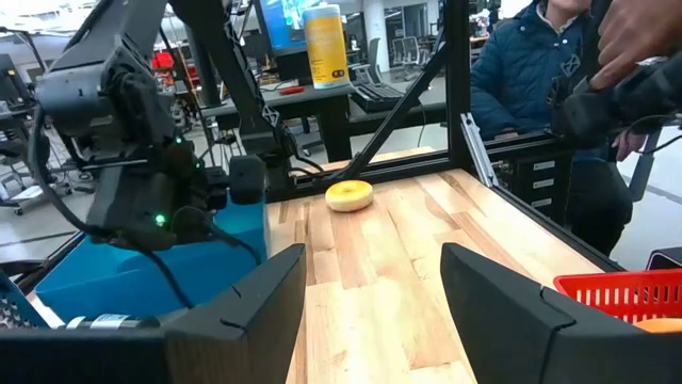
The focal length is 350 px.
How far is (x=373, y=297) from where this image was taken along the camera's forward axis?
0.380 metres

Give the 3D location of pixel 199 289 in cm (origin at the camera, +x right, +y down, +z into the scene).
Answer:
(-17.2, 11.3, 40.9)

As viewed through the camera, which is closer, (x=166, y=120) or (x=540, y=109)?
(x=166, y=120)

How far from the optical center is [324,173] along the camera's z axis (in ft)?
2.293

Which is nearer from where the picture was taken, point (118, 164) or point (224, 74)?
point (118, 164)

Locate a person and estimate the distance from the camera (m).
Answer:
(544, 64), 1.138 m

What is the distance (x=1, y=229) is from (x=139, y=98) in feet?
13.488

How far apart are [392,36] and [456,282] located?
14.904ft

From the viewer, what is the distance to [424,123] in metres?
0.984

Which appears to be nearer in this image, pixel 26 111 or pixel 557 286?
pixel 557 286

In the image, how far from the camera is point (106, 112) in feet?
0.886

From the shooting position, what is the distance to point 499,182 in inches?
23.37

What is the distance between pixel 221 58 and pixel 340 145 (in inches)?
21.61

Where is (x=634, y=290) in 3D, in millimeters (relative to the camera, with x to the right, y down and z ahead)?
(231, 76, 271)

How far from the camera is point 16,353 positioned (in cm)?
3.5

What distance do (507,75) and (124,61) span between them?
49.10 inches

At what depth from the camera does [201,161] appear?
41.0 cm

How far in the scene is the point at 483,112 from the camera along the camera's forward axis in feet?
4.055
